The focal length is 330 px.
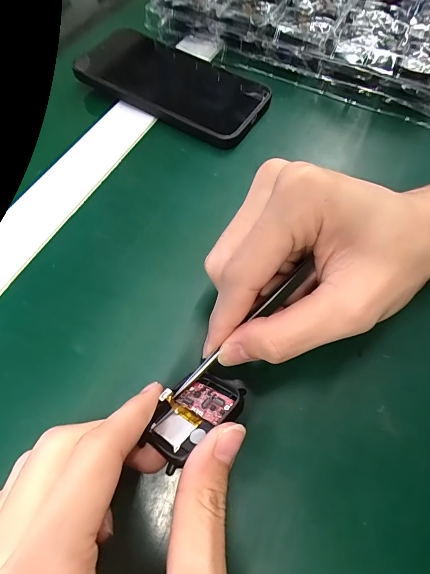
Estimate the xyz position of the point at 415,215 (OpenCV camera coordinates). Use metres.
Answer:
(0.095, -0.034, 0.155)

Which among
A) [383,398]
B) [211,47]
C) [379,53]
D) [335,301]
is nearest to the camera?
[335,301]

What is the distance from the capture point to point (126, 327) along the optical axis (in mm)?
189

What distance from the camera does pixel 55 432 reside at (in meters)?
0.134

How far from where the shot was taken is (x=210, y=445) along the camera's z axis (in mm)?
130

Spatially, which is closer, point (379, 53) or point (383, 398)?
point (383, 398)

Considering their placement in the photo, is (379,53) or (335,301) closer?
(335,301)

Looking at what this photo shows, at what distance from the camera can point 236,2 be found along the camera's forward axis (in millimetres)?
308

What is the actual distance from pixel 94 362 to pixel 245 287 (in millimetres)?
96

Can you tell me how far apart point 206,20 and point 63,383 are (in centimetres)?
33.0

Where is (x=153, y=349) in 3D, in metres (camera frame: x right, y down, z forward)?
(-0.035, 0.035, 0.183)

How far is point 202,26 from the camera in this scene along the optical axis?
30.1 centimetres

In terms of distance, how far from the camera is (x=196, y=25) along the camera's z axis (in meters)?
0.302

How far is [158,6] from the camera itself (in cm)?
30.9

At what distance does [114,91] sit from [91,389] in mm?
242

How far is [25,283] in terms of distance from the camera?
198 mm

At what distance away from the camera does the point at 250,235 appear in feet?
0.473

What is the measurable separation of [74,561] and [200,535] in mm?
41

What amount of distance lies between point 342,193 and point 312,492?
0.455ft

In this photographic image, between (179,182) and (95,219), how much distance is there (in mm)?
66

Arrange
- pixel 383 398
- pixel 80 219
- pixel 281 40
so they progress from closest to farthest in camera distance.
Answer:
pixel 383 398
pixel 80 219
pixel 281 40

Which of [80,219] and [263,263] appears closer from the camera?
[263,263]

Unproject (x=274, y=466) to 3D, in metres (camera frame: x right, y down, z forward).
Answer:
(0.030, 0.090, 0.162)
